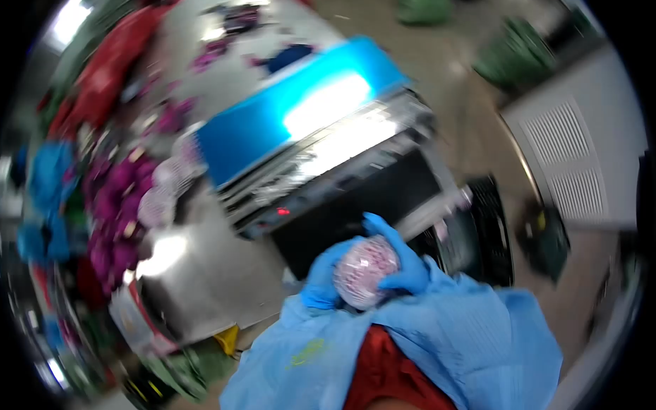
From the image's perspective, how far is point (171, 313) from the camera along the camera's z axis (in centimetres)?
57.9

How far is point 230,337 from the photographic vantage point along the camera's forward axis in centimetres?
108.8

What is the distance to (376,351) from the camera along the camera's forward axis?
7.71 inches

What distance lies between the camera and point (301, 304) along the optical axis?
0.348 meters

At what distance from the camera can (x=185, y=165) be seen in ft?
1.599

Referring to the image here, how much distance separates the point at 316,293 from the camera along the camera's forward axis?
0.349m

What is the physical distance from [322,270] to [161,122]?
78.4 centimetres

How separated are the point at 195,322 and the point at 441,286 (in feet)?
2.526

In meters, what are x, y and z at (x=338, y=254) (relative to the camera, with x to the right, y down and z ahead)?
(0.018, 0.089, 0.381)

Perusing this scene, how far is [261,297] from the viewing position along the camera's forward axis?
549 millimetres

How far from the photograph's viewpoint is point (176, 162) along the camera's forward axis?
0.476m

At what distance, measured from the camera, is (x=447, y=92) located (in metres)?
1.293

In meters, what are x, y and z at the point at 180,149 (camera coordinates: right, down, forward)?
(-0.396, -0.151, 0.472)

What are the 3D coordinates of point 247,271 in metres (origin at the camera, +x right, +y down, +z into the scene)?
(-0.223, 0.185, 0.551)

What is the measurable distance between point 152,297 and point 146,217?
0.351 metres
